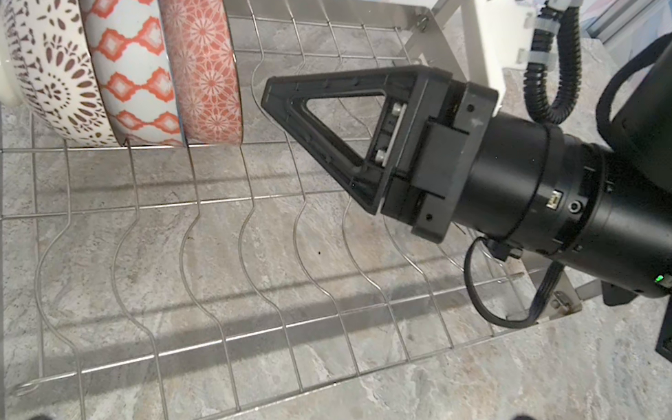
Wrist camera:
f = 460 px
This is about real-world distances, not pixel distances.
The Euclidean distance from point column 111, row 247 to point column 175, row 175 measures 68 mm.
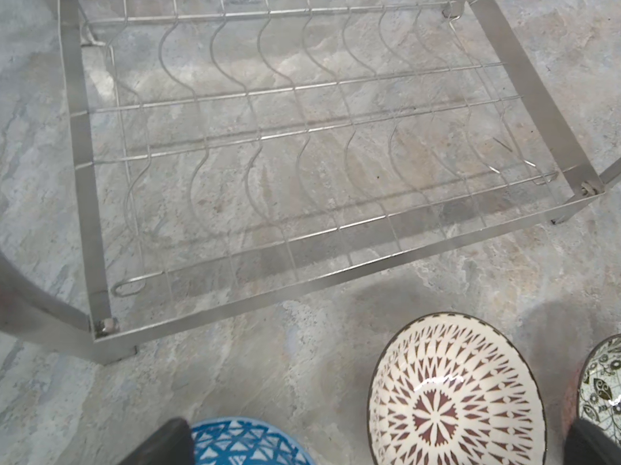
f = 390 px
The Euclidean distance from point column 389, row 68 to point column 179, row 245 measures 263 mm.
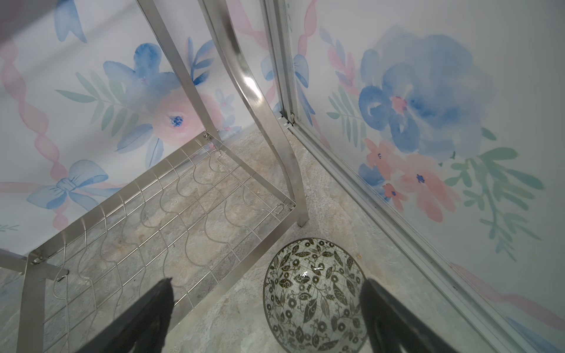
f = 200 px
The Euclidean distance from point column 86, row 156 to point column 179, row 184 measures 180 mm.
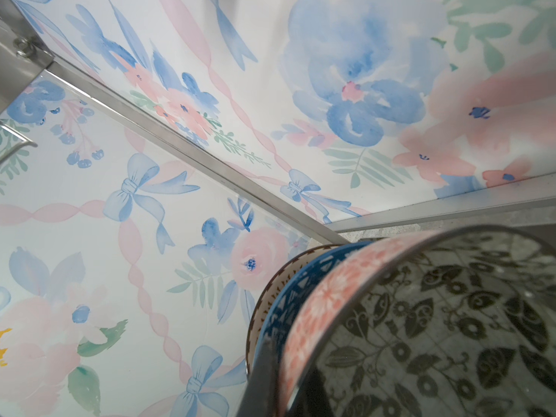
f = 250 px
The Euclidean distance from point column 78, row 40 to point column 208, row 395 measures 665 mm.
